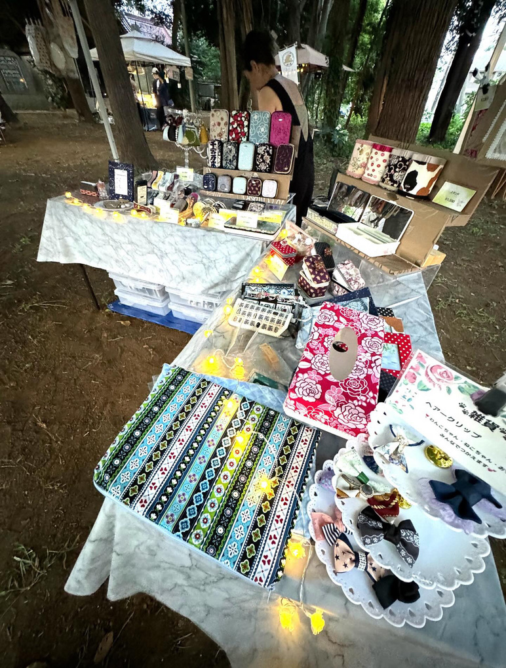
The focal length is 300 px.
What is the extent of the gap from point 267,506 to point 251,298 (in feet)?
3.10

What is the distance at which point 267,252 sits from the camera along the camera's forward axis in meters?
1.93

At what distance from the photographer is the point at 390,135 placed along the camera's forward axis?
334 centimetres

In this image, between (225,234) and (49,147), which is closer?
(225,234)

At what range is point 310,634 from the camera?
0.76 metres

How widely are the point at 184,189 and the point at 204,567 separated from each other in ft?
7.87

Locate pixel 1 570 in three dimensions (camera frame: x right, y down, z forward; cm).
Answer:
(-129, 121, 153)

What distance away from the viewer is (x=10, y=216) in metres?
4.61

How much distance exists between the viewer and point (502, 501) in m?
0.61

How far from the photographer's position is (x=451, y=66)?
7504 millimetres

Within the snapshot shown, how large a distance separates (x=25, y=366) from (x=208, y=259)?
1.79m

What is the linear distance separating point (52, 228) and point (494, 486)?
123 inches

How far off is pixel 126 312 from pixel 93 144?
27.6 feet

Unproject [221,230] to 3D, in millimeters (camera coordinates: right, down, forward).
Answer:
(-226, -749, 2170)

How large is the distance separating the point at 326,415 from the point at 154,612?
1.39 meters

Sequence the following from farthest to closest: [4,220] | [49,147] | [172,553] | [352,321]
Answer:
[49,147]
[4,220]
[352,321]
[172,553]

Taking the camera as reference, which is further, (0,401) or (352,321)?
(0,401)

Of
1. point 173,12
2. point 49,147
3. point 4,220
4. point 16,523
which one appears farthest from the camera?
point 173,12

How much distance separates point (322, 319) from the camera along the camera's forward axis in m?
1.14

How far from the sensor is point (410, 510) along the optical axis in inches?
29.3

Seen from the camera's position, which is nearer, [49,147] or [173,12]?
[49,147]

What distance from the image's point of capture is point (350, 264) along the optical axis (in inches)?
66.3

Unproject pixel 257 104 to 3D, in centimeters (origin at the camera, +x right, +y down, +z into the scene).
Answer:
(4, -198, 258)
